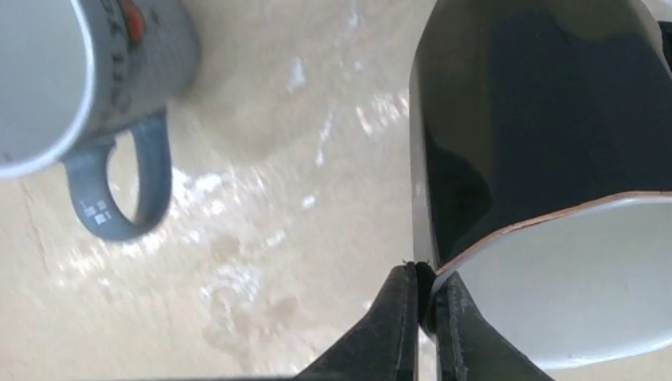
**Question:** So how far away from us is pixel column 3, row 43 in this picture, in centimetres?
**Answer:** 20.3

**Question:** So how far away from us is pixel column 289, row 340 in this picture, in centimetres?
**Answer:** 26.8

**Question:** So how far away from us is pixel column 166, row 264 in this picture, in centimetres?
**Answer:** 27.1

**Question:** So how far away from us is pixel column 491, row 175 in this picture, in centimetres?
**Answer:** 11.6

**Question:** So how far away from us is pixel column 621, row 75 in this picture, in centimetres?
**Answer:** 11.8

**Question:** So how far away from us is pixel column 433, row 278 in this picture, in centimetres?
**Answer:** 12.2

